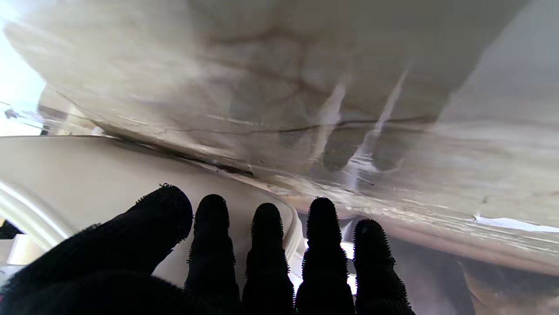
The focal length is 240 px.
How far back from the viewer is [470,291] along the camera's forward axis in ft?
1.482

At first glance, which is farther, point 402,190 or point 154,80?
point 402,190

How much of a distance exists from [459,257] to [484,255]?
4.3 centimetres

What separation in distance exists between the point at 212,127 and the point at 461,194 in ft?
0.319

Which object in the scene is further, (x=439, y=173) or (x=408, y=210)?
(x=408, y=210)

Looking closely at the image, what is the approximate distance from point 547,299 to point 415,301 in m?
0.221

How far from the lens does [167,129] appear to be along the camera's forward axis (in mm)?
112

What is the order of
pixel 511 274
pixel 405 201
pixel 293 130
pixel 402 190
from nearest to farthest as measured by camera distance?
pixel 293 130 < pixel 402 190 < pixel 405 201 < pixel 511 274

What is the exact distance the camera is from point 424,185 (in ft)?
0.300

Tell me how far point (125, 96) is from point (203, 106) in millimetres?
31

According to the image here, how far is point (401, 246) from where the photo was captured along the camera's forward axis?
0.510 meters

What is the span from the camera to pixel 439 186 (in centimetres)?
8.7

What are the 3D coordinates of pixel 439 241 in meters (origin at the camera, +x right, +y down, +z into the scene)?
(0.343, 0.156, 0.489)

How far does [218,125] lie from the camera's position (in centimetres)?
8.4

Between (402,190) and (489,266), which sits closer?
(402,190)

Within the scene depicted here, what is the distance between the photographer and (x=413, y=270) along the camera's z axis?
48.9 centimetres

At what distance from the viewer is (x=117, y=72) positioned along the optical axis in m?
0.062

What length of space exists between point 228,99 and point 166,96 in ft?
0.075

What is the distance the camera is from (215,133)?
96 mm

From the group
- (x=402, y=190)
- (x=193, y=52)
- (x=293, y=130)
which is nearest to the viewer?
(x=193, y=52)

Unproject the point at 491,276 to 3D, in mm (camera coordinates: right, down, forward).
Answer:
(418, 211, 450)

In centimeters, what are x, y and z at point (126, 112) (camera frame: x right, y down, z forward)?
(-6.2, -2.3, 10.1)

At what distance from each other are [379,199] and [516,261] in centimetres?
50.3
